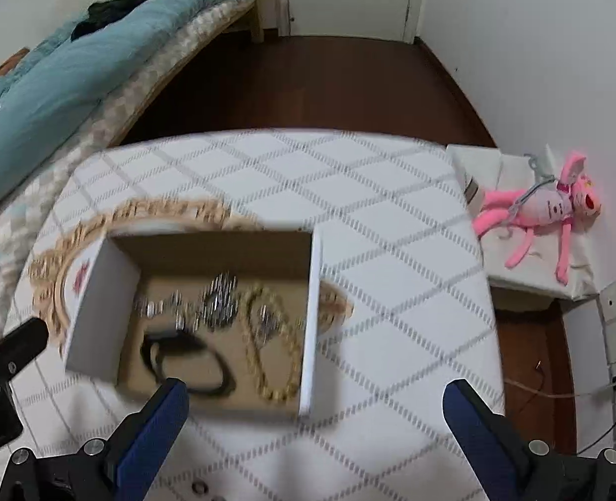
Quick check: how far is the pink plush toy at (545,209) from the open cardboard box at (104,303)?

Approximately 82.5 centimetres

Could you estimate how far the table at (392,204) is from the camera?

Approximately 31.8 centimetres

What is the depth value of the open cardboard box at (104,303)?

Approximately 21.3 centimetres

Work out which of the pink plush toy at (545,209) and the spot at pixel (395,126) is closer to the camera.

The pink plush toy at (545,209)

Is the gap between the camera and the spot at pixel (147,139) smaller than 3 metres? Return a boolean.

True

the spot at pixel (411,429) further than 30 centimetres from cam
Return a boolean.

False

